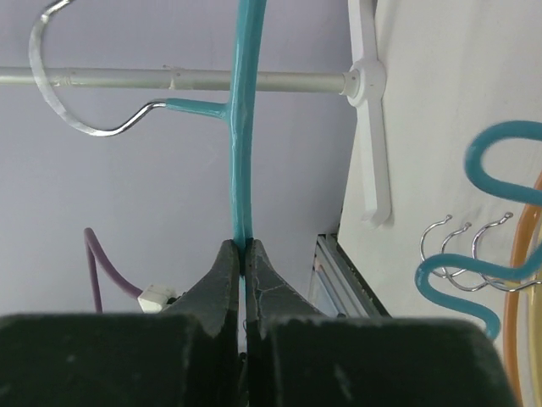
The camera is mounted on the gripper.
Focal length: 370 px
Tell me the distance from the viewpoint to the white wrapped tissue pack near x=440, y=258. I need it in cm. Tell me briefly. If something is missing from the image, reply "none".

none

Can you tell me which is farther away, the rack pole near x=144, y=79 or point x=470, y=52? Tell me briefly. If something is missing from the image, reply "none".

Looks like the rack pole near x=144, y=79.

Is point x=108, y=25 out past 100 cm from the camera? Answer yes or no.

no

